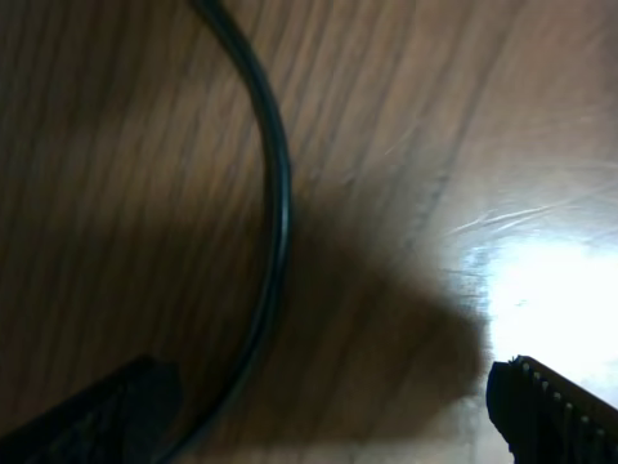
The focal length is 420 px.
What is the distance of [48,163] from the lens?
0.097 meters

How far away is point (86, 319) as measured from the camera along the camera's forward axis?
0.102 metres

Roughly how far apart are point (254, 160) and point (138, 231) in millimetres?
31

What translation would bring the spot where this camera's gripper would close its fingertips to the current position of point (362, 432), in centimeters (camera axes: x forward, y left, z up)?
(1.0, -0.8, -1.7)

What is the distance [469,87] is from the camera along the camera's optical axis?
0.092 meters

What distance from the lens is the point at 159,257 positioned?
0.100 meters

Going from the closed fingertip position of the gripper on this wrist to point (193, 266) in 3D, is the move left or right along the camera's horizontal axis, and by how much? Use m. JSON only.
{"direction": "left", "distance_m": 0.032}

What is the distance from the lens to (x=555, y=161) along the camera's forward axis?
9.4 centimetres

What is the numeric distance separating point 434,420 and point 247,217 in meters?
0.069

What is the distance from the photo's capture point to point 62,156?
9.7 centimetres

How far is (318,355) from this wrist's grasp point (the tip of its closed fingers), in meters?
0.009

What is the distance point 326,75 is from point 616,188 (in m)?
0.074

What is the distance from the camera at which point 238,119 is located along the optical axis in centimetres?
9.5

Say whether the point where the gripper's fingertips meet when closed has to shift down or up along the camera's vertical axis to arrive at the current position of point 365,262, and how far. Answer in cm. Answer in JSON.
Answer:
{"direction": "up", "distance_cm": 2.7}

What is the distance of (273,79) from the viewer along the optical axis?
0.306ft

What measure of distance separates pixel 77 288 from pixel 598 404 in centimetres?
11.0

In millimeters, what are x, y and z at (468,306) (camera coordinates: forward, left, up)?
(100, -39, -18)

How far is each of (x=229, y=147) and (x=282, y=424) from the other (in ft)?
0.226

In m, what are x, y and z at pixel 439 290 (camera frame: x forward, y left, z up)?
(0.099, -0.032, -0.014)

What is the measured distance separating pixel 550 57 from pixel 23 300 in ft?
0.441

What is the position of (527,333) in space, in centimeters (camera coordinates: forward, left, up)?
(10.0, -5.4, -2.5)

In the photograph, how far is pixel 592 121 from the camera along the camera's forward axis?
93 millimetres
